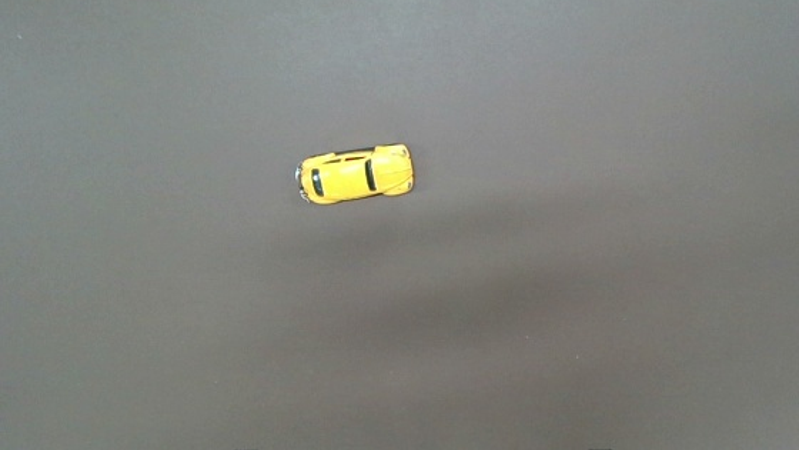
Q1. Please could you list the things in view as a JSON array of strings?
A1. ["yellow toy car", "grey-brown surface"]

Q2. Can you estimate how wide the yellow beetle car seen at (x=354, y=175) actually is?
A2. 4.4 centimeters

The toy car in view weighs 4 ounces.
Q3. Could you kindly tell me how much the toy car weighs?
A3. 4 ounces

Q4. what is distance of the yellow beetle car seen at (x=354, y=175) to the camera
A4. 50.9 centimeters

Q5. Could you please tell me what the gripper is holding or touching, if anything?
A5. Nothing that can be seen

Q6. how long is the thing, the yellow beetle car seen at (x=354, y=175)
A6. 11.0 centimeters

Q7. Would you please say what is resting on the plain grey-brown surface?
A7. A yellow toy car

